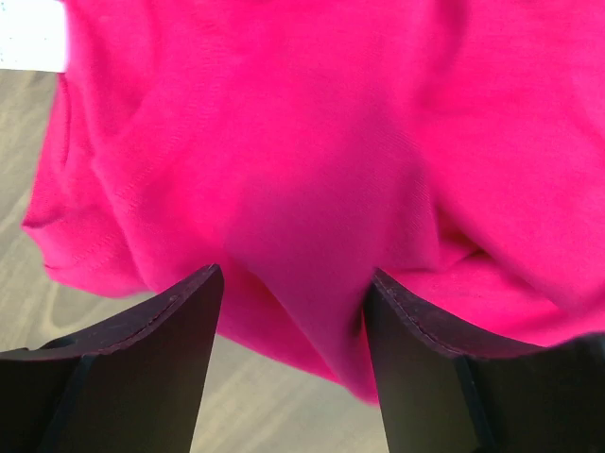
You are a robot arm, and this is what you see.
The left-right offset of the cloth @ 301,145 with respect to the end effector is 4 millimeters right.
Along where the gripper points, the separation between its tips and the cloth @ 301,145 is 26 millimeters.
